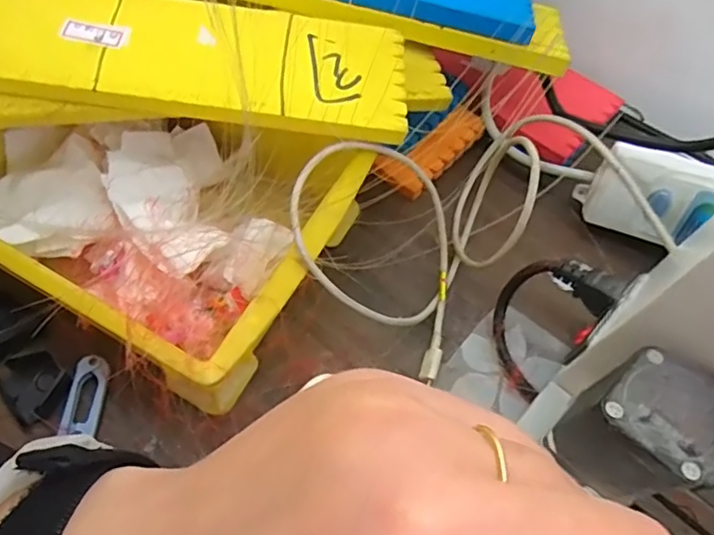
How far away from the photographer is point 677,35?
16.42 inches

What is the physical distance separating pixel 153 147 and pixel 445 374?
230 mm

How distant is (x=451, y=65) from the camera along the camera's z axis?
0.44 m

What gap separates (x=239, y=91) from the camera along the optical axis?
12.14 inches

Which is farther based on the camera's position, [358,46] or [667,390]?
[358,46]

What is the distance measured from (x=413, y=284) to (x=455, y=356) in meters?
0.06

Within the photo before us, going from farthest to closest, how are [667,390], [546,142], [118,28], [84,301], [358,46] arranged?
[546,142], [358,46], [118,28], [84,301], [667,390]

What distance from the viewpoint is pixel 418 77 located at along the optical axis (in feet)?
1.21

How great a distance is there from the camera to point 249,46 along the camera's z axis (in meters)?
0.33

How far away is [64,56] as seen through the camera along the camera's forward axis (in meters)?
0.29

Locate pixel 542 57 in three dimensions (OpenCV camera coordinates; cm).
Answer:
(11.5, -13.3, 38.2)

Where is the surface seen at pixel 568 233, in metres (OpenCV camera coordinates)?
(0.141, -0.023, 0.412)

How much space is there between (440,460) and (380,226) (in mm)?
297

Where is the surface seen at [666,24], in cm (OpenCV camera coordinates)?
(20.6, -16.5, 41.7)

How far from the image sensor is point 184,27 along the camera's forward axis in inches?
12.45

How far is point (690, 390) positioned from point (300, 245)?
17.5 cm

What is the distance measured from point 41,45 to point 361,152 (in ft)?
0.60

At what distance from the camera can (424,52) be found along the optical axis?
380 millimetres

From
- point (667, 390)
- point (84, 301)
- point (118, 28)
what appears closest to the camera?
point (667, 390)

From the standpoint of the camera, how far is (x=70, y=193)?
33.4 centimetres

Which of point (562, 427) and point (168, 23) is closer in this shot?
point (562, 427)

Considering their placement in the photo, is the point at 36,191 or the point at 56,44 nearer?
the point at 56,44

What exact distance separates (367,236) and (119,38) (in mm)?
196
